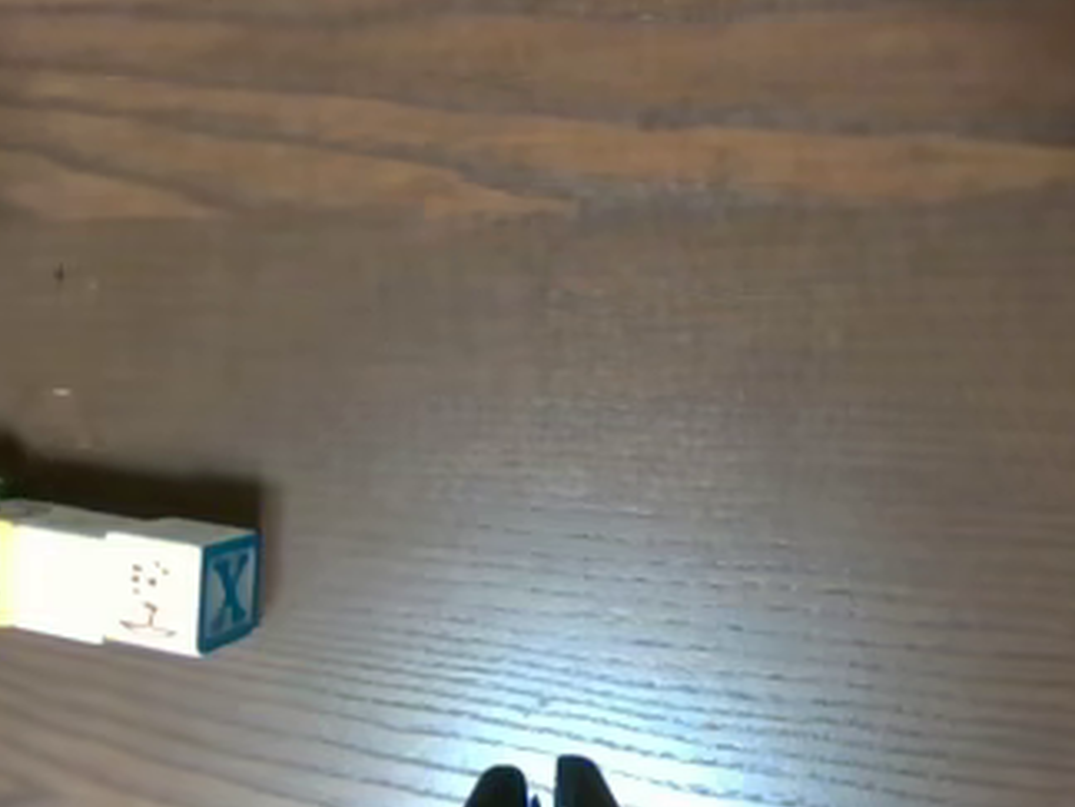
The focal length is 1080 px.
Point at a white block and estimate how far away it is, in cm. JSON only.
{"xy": [180, 559], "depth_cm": 28.4}
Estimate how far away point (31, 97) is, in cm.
32.4
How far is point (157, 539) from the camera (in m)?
0.287
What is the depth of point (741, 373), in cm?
26.4
